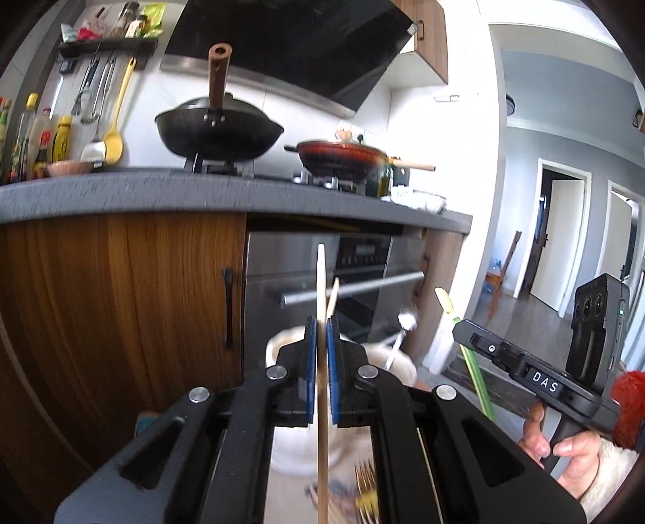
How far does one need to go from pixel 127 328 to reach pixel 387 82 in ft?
5.275

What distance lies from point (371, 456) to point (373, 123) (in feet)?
4.710

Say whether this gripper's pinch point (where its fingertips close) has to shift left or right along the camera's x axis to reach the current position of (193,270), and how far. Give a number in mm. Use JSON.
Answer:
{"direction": "left", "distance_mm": 188}

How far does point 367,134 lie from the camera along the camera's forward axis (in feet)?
3.947

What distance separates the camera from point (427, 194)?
971 millimetres

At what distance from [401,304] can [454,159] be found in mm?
792

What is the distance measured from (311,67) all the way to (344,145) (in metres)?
0.442

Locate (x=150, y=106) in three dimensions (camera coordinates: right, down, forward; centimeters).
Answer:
(-57.5, -53.8, 56.8)

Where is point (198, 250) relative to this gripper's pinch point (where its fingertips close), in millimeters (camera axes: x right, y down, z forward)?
(-178, -56, 203)

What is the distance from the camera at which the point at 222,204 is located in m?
0.311

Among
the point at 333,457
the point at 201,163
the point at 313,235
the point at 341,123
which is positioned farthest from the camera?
the point at 341,123

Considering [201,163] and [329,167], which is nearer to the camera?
[201,163]

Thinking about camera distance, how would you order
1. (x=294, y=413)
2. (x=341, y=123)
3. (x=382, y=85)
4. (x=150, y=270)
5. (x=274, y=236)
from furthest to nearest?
(x=382, y=85) > (x=341, y=123) > (x=274, y=236) > (x=150, y=270) > (x=294, y=413)

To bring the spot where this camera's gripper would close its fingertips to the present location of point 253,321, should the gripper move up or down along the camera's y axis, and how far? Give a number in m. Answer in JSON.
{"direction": "down", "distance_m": 0.069}

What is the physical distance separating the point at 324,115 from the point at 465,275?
1.007 m

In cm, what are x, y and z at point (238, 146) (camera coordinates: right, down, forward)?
(-19.3, -28.3, 52.7)

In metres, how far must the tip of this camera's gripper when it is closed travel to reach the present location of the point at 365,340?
0.630

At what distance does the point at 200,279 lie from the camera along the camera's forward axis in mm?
348

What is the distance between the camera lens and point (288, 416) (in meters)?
0.064

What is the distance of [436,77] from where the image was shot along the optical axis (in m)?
0.911

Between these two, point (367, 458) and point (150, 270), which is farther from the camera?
point (150, 270)

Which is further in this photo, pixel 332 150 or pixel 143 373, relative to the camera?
pixel 332 150

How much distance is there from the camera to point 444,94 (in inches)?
38.21

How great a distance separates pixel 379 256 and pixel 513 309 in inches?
109.43

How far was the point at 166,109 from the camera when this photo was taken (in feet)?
2.000

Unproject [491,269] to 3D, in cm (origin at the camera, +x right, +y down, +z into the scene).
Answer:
(192.9, 5.6, 229.4)

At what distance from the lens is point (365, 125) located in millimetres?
1183
